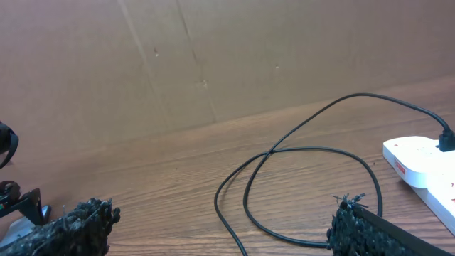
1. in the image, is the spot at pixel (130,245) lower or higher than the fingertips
Lower.
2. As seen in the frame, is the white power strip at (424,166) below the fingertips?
No.
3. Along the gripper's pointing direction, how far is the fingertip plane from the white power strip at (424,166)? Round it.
0.15m.
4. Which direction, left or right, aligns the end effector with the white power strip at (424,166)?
Right.
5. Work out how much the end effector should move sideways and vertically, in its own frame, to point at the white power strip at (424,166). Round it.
Right 0.23m, down 0.08m.
